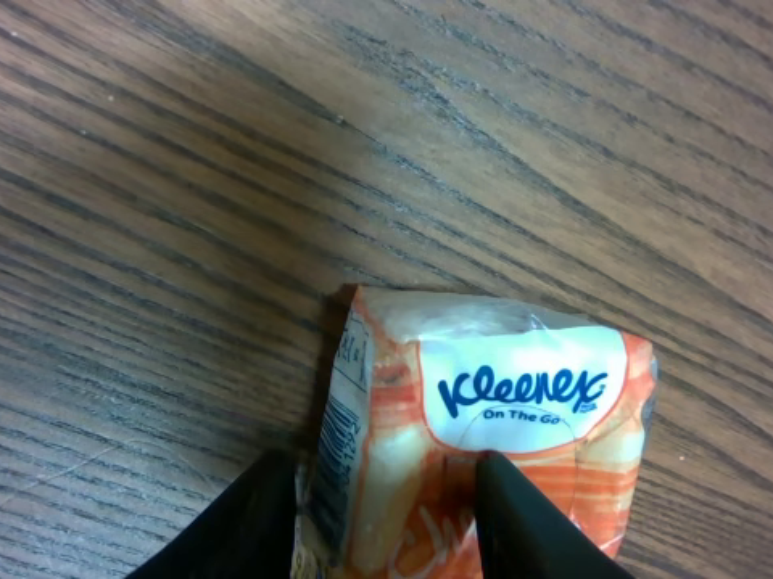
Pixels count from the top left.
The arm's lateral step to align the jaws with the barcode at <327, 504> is 1.0 cm left.
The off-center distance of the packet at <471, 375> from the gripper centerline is 1.3 cm right.
